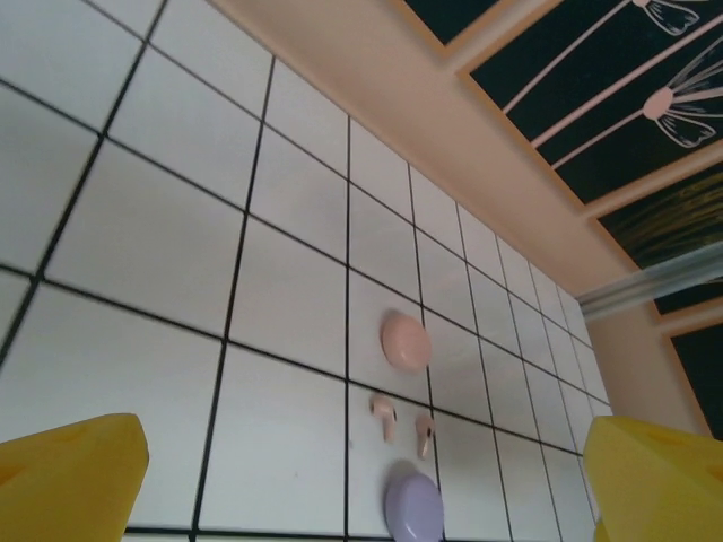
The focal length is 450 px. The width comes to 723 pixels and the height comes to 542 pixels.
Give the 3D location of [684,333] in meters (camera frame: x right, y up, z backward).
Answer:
(0.559, -0.104, -0.761)

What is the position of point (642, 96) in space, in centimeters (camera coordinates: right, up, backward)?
(32.7, 20.5, -51.1)

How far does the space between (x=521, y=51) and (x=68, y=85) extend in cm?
41.6

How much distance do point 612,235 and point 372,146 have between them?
0.47 m

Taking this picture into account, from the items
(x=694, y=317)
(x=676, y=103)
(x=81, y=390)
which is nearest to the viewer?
(x=81, y=390)

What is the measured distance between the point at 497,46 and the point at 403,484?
0.43 meters

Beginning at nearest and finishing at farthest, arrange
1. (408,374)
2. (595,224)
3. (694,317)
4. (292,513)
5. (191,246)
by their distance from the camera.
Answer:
(292,513) → (191,246) → (408,374) → (595,224) → (694,317)

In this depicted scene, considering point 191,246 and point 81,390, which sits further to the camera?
point 191,246

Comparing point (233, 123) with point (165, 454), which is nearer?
point (165, 454)

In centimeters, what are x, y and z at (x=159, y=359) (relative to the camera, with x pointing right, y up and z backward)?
(-10.5, -4.5, -23.4)

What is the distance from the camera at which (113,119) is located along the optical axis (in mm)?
272

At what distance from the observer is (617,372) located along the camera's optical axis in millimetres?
807

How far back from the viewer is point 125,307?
0.23 m

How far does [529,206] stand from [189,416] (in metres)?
0.58

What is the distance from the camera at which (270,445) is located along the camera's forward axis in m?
0.26

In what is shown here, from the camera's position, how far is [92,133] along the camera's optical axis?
0.847 feet

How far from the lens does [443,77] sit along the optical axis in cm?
48.8

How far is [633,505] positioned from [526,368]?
0.51m

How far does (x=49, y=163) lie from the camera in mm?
233

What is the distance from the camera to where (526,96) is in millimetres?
509

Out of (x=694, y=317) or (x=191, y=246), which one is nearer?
(x=191, y=246)

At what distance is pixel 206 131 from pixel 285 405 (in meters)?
0.20

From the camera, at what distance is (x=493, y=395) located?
0.47 metres
